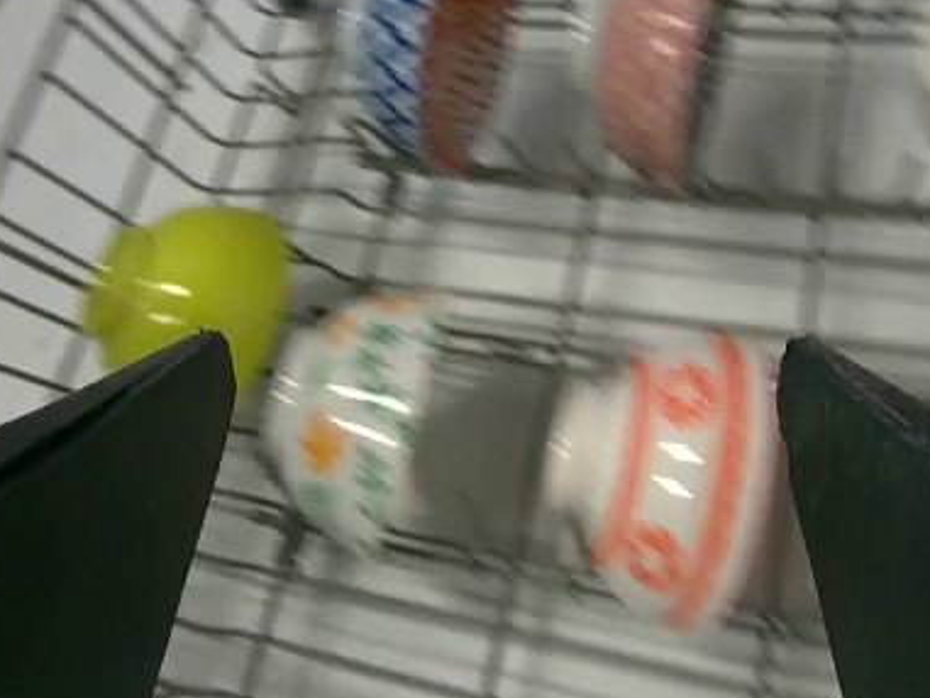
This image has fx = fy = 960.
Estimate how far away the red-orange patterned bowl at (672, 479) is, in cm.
34.5
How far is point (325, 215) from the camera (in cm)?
54.8
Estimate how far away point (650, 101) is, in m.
0.380
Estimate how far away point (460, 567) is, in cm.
43.7
